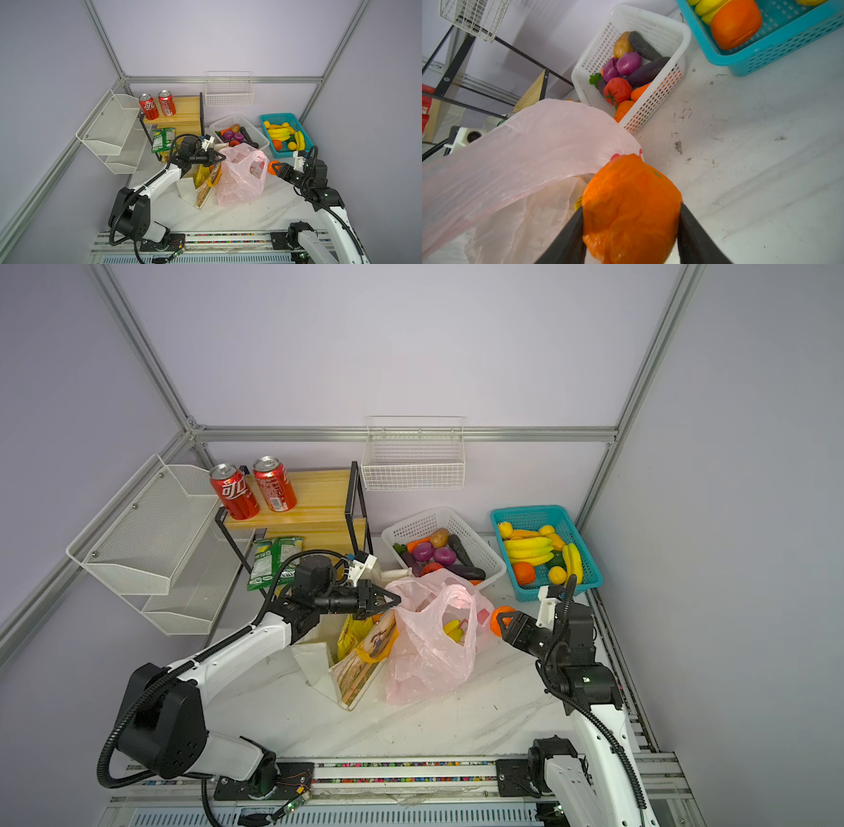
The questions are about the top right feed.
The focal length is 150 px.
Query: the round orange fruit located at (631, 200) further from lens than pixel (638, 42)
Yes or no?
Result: No
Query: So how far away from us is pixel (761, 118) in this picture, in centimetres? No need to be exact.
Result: 24 centimetres
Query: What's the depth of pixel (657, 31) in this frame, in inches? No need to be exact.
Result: 13 inches
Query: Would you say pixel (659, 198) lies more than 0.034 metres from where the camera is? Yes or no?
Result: Yes
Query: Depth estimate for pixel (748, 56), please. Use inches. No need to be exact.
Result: 7 inches
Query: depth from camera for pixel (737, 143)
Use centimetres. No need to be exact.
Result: 25 centimetres
